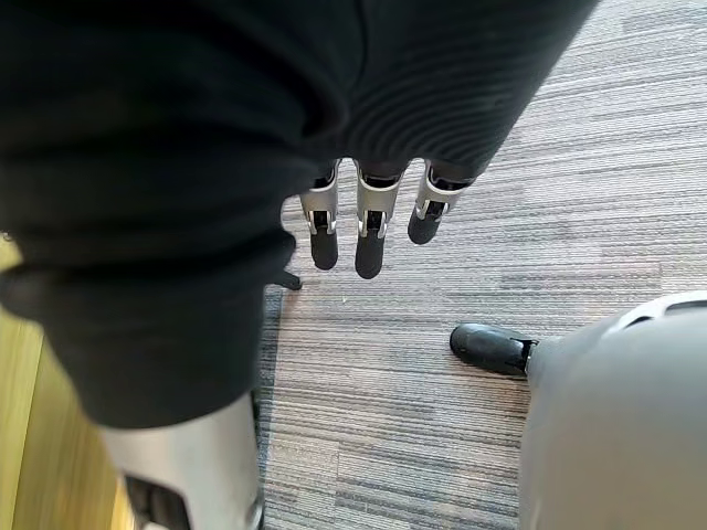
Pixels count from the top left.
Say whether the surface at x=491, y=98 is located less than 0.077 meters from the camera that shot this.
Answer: Yes
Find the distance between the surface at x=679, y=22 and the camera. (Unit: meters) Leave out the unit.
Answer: 0.498
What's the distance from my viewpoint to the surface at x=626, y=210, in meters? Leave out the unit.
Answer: 0.486
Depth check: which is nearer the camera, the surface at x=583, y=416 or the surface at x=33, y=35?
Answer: surface at x=33, y=35
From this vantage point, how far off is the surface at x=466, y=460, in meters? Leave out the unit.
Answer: 0.502
